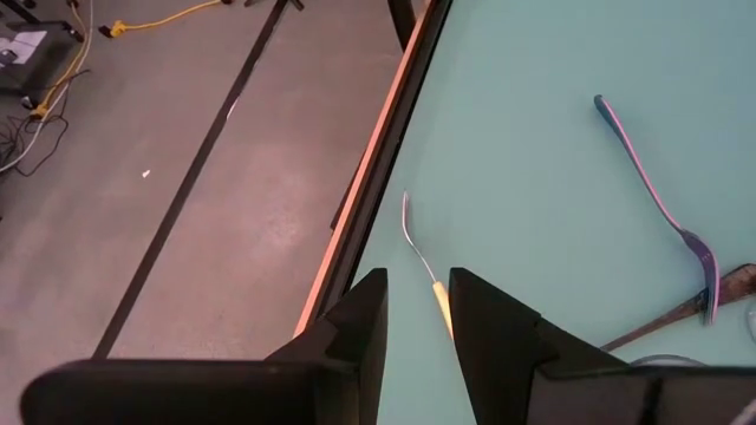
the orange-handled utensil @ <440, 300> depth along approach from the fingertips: 17 centimeters
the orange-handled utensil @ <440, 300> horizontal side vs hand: right
